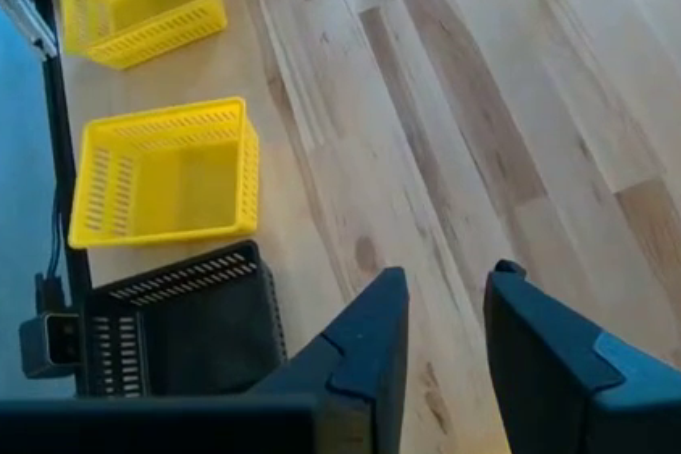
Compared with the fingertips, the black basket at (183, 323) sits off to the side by 0.192 m to the left.
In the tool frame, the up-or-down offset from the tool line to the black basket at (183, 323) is 0.197 m down.
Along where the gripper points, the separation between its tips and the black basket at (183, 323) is 0.279 m.
